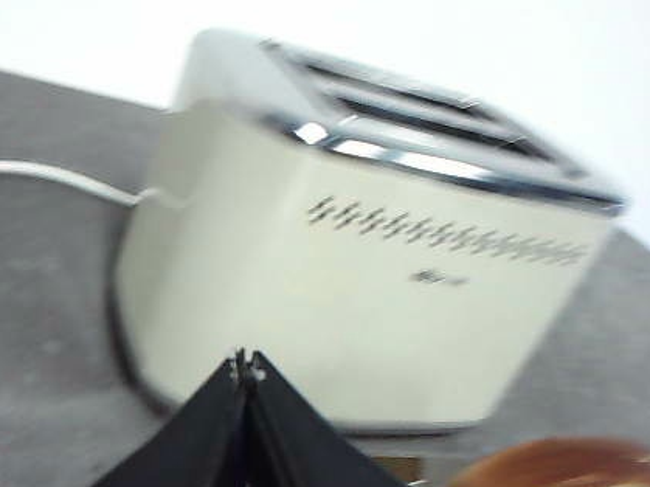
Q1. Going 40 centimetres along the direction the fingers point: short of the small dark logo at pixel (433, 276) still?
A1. No

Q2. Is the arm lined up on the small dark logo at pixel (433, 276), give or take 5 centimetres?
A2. No

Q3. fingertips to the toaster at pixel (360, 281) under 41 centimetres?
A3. Yes

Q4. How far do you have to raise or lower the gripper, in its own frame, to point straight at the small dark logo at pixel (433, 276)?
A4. 6.9 centimetres down

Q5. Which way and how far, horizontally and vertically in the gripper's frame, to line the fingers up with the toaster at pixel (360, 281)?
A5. 5.4 centimetres right, 6.6 centimetres down

